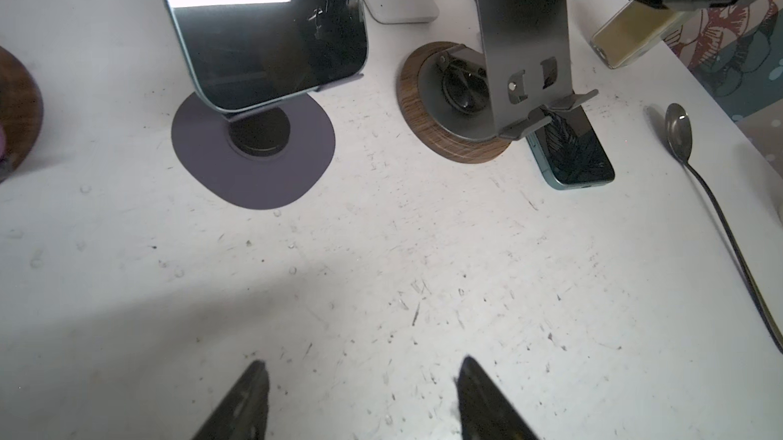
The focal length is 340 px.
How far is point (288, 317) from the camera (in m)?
0.156
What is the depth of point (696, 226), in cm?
29.2
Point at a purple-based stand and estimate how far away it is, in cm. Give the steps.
Location: (205, 163)
Opposite edges: (174, 151), (333, 152)
Size in pixels = sqrt((333 - 174)**2 + (152 - 151)**2) = 159 px
Actual size ~ 8.4 cm
Distance = focal length * actual size / size in pixels = 340 * 8.4 / 159 = 18.0 cm
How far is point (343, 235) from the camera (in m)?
0.181
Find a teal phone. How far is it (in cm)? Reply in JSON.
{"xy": [571, 156], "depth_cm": 26.4}
